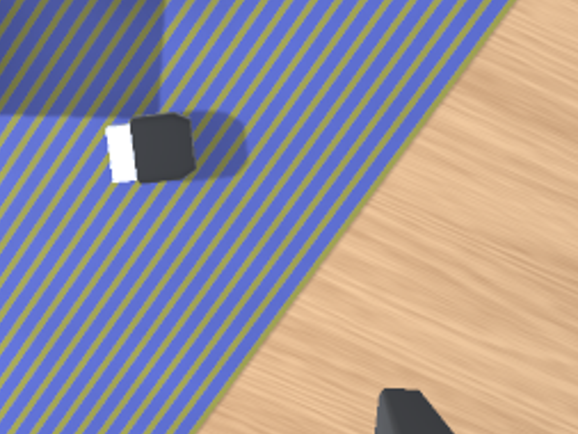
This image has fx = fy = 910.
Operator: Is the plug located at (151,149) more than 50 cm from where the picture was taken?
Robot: no
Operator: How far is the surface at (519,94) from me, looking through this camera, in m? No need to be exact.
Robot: 0.38 m
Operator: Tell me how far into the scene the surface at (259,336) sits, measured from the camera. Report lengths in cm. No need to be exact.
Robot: 40 cm
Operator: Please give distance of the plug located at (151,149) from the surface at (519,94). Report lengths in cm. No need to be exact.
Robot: 15 cm
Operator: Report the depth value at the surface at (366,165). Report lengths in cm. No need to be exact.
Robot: 38 cm
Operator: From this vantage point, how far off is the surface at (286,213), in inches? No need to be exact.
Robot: 15 in
